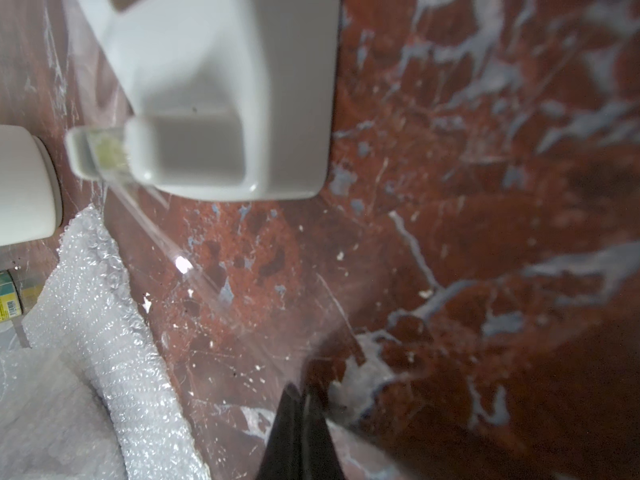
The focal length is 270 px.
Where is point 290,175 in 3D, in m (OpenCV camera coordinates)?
(-0.007, -0.014, 0.062)

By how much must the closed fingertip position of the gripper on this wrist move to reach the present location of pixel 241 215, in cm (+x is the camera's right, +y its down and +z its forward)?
(-2.1, -5.9, 0.2)

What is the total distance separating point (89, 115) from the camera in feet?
0.465

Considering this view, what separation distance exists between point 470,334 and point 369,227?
0.108ft

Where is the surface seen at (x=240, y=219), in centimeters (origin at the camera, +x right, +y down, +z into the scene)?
(-3.0, -0.7, 9.7)

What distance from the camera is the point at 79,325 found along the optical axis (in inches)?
8.91

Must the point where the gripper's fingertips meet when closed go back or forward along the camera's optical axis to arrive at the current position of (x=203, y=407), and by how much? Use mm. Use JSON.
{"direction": "forward", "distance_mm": 48}

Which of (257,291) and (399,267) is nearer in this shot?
(399,267)

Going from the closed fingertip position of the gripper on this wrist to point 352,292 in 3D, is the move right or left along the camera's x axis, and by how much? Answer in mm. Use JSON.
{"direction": "right", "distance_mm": 17}

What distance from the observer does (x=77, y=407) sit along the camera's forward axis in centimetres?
22.4

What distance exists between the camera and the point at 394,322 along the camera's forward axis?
7.5 centimetres

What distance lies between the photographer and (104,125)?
0.443ft

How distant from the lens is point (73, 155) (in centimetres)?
5.6

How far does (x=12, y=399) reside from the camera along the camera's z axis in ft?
0.671

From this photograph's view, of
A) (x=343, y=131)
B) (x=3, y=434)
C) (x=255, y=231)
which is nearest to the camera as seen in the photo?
(x=343, y=131)

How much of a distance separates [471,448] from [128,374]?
0.222 meters

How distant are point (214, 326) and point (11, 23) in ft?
0.845

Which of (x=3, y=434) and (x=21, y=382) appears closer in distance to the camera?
(x=3, y=434)

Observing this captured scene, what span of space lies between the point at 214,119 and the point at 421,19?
0.151ft

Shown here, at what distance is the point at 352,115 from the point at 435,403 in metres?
0.073

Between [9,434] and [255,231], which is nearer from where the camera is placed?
[255,231]

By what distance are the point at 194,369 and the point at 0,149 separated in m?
0.197

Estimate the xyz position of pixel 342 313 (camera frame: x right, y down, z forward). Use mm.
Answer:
(6, 21, 83)

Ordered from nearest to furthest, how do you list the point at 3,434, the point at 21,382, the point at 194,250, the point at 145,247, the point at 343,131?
the point at 343,131
the point at 194,250
the point at 145,247
the point at 3,434
the point at 21,382

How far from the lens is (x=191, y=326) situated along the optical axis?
5.16 inches

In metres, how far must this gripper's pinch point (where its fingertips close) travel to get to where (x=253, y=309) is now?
0.033

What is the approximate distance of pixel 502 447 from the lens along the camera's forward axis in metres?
0.068
